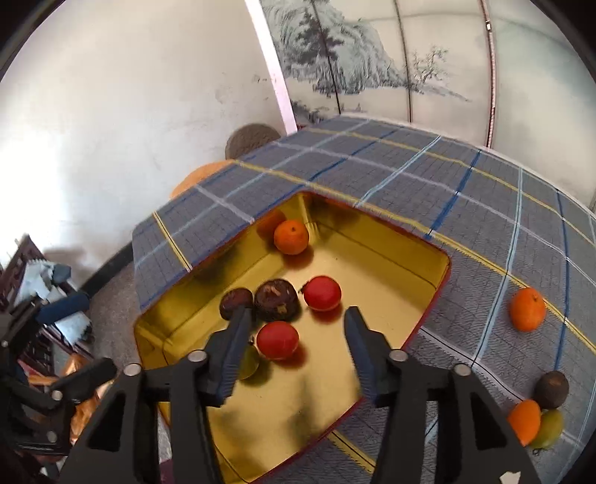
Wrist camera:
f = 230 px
Query: How far is the point at <101, 307> from where the picture was taken, in centimeters?
Result: 120.8
Query: Tell me if the point at <438, 227> is beyond 60 cm from the camera. Yes or no?
Result: no
Query: For this image, determine the depth of the point at <222, 423>. (in centimeters)
Result: 14.2
